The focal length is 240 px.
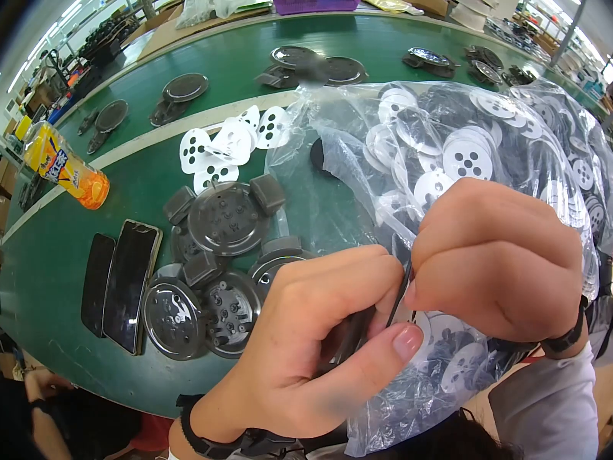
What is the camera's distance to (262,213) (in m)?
0.249

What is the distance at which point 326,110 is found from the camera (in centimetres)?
25.8

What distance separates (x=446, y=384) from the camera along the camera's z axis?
0.554 feet

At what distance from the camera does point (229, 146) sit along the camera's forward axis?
286 millimetres

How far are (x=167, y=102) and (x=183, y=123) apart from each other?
0.258 ft

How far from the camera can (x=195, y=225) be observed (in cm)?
23.0

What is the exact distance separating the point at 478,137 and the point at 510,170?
0.058m

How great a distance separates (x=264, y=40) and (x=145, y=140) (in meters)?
0.571

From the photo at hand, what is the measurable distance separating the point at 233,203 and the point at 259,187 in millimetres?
35

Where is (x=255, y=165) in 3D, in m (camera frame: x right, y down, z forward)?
(-0.064, -0.079, 0.282)

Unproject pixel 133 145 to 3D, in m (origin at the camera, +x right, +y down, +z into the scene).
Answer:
(-0.311, -0.146, 0.316)

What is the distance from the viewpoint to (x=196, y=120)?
1.042ft

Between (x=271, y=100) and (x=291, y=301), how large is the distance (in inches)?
12.97

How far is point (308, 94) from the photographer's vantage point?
258 mm

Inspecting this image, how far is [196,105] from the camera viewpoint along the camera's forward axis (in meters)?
0.355

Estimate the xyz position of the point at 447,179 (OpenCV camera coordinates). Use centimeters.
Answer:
(15.1, -5.4, 21.8)

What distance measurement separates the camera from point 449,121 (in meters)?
0.236
